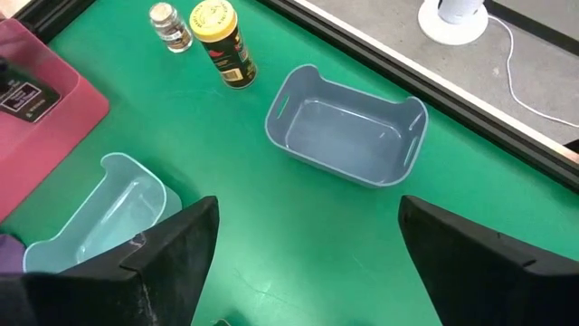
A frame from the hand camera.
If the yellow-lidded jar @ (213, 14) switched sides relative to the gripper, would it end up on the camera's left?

No.

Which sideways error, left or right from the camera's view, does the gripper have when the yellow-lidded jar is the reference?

Right.

